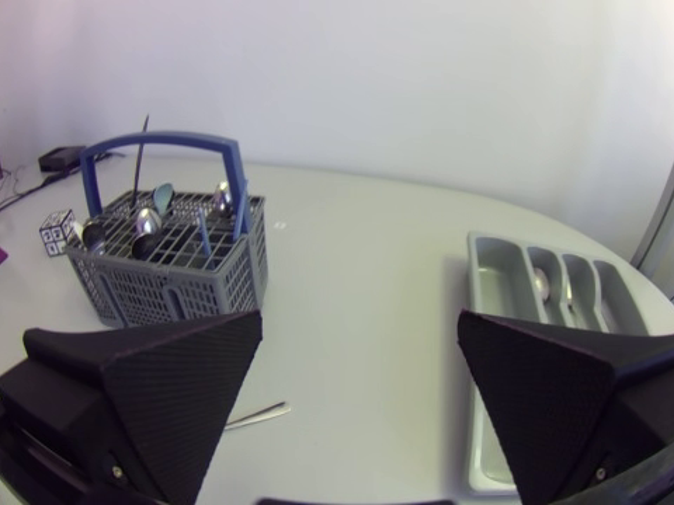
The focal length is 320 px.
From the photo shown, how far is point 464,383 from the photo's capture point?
0.301 meters

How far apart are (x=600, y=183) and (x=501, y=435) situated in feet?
2.843

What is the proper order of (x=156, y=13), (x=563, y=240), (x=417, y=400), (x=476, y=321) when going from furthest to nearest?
1. (x=156, y=13)
2. (x=563, y=240)
3. (x=417, y=400)
4. (x=476, y=321)

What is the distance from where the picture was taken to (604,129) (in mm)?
531

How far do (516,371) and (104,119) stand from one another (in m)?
1.226

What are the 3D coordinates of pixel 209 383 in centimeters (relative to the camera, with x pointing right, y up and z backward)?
(-3.2, -3.3, -7.0)

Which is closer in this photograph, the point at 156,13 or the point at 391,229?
the point at 391,229

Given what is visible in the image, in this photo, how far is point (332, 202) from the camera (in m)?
0.620

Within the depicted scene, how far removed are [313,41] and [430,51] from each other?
0.258 m

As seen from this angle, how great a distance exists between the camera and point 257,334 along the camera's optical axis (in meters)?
0.100

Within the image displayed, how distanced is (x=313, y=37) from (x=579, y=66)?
2.021ft

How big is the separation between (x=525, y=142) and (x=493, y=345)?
2.388 feet

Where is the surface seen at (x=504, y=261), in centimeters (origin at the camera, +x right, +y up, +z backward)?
(25.4, -1.6, -43.8)

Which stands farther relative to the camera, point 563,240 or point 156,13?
point 156,13

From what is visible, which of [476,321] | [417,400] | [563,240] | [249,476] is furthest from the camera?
[563,240]

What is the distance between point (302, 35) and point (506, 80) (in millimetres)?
466

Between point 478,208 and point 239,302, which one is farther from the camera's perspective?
point 478,208

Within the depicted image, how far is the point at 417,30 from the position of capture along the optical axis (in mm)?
538

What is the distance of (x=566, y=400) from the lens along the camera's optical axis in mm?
46

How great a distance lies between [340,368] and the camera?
32.0cm

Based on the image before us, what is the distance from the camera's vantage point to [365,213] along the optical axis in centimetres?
59.1

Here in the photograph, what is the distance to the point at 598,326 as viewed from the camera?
1.056ft

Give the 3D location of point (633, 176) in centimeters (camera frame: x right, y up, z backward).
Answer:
(79.5, 19.7, -56.1)
